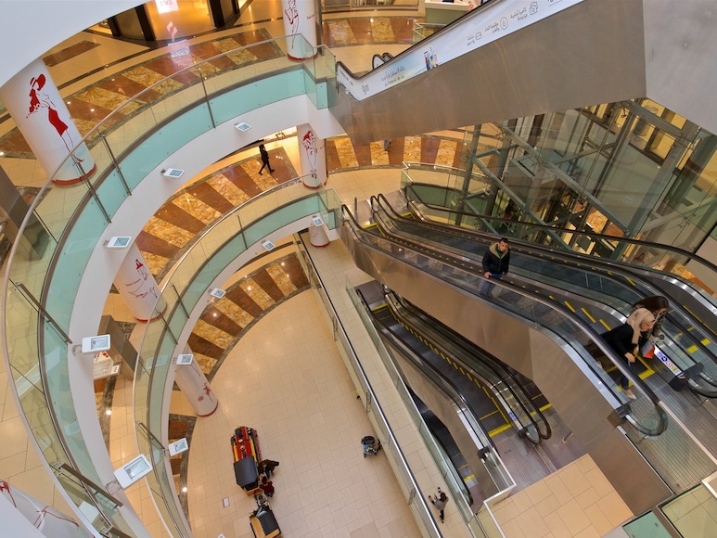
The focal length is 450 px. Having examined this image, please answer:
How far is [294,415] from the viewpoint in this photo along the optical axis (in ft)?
36.5

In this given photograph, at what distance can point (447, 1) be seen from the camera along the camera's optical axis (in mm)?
11827

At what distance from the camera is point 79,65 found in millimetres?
10244

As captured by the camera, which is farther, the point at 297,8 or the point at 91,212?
the point at 297,8

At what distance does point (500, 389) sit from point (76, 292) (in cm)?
738

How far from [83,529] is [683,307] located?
6.71 metres

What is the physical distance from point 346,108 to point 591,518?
8.33 metres

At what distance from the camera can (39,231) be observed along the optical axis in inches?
180

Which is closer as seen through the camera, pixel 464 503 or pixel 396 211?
pixel 464 503

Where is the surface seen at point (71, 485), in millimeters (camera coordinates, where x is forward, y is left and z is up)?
(3729, 2392, -1807)

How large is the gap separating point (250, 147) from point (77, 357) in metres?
10.1

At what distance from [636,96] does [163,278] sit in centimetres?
875

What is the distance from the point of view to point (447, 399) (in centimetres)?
881

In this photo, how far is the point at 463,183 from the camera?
417 inches

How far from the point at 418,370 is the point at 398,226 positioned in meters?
3.27

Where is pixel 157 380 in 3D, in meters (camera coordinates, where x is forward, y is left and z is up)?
(7.34, 3.30, -1.83)

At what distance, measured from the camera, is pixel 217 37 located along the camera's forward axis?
11.6 m

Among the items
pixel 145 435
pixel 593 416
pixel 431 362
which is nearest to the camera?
pixel 593 416

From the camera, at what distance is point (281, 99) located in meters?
9.16

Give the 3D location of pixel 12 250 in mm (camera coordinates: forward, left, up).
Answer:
(4060, 3147, 165)

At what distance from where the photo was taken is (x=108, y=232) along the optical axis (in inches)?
246

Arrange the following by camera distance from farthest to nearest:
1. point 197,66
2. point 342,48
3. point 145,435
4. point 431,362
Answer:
point 342,48, point 431,362, point 197,66, point 145,435

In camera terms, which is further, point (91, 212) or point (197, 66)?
point (197, 66)
